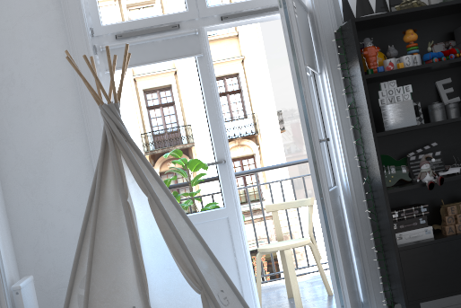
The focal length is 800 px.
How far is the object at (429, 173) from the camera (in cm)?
414.8
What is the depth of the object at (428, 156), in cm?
442.1
